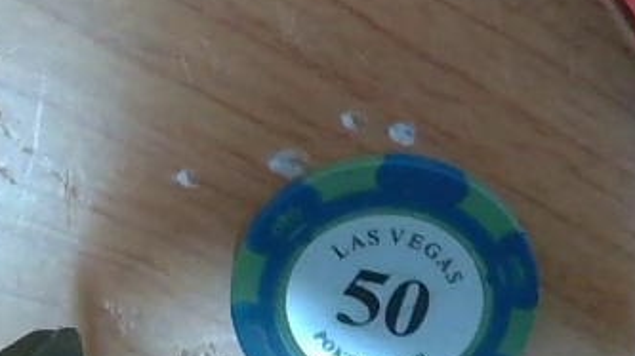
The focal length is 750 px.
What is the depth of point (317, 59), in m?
0.090
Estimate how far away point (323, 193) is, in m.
0.093
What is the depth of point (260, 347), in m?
0.099
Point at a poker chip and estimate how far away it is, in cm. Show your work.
Position in the image: (384, 290)
Endpoints: (231, 292), (536, 292)
Size in pixels = 536 - 231 = 305 px
Physical size ≈ 4.0 cm
Distance from the camera = focal length × physical size / size in pixels = 750 × 4.0 / 305 = 9.8 cm
